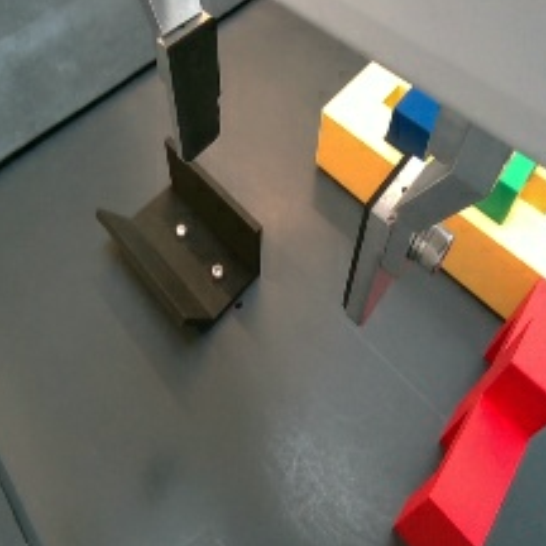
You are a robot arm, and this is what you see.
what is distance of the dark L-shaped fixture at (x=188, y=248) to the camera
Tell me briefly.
I'd estimate 35.9 cm.
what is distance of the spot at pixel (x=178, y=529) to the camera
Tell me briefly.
I'd estimate 26.0 cm.
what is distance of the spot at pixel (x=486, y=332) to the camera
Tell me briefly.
I'd estimate 34.2 cm.
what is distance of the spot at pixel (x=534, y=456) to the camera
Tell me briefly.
I'd estimate 29.6 cm.
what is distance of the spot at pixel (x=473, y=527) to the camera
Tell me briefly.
I'd estimate 20.9 cm.
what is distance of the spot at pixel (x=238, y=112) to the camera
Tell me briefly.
I'd estimate 45.7 cm.
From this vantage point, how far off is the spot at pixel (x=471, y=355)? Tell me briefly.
Its depth is about 33.2 cm.
